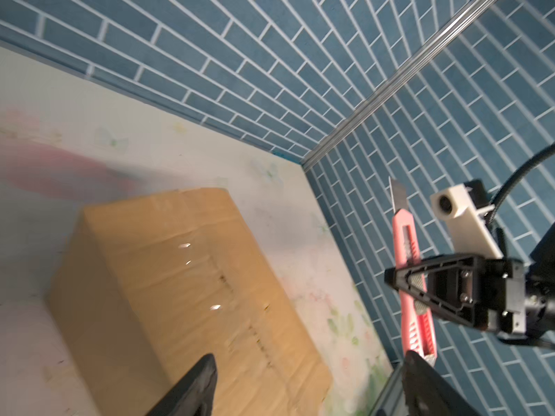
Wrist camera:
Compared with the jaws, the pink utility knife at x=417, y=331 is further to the right in the image.
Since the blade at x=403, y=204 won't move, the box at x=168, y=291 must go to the right in the image to meet it.
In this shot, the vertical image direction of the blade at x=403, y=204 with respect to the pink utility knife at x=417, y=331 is up.
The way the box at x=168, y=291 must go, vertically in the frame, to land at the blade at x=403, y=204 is up.
